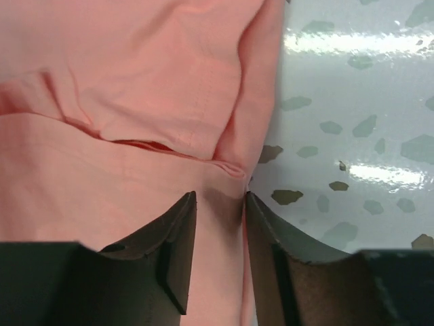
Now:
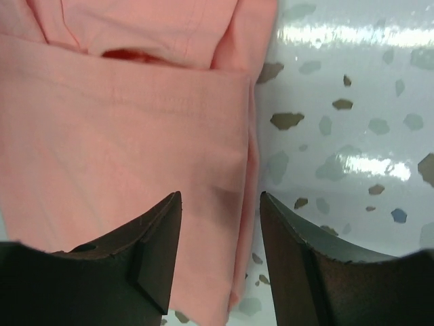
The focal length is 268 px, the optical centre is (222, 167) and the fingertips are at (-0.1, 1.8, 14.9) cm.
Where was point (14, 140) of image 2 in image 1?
[32, 200]
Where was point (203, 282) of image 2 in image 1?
out of view
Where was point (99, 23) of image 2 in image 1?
[111, 112]
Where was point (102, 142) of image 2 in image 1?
[114, 210]
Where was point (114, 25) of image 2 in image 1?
[125, 113]
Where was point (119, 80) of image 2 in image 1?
[130, 162]
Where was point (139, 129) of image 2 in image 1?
[148, 203]
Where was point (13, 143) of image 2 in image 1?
[32, 202]
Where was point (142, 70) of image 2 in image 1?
[150, 156]
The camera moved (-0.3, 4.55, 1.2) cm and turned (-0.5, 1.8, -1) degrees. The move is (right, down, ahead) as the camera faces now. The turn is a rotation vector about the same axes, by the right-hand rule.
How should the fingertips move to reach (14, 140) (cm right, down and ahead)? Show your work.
Same point in image 1: (32, 200)
Lens distortion: small
Corrected for the turn = (32, 200) rotated by (0.5, -1.8, 1) degrees = (19, 195)
Parallax in y = 195 - 140 = 55 px
Pixels from centre = 195 - 167 = 28 px
Depth = (focal length * move down - pixels from centre * move ahead) / parallax = (268 * 4.55 - 28 * 1.2) / 55 = (1219.4 - 33.6) / 55 = 1185.8 / 55 = 21.6 cm
Right of the camera ~ -17.0 cm
Down from the camera ~ -2.2 cm
Offset = (right, down, depth) - fingertips = (-17.0, -2.2, 21.6) - (-0.1, 1.8, 14.9) = (-16.9, -4.0, 6.7) cm
Would closing now pinch that exact spot? no
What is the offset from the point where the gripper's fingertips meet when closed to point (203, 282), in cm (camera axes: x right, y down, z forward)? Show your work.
Same point in image 1: out of view, so can't triangulate
Depth by eye ~ 18.8 cm
Right of the camera = (x - centre x) * depth / focal length = (203 - 222) * 18.8 / 268 = -1.3 cm
Down from the camera = (y - centre y) * depth / focal length = (282 - 167) * 18.8 / 268 = 8.1 cm
Offset = (right, down, depth) - fingertips = (-1.3, 8.1, 18.8) - (-0.1, 1.8, 14.9) = (-1.2, 6.3, 3.9) cm
Would closing now pinch that exact spot? no
